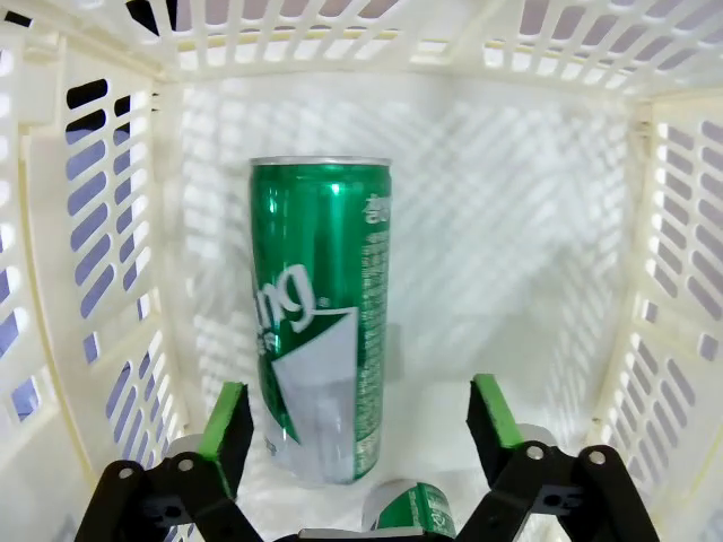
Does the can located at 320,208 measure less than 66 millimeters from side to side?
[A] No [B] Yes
B
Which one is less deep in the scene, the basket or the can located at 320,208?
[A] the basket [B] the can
B
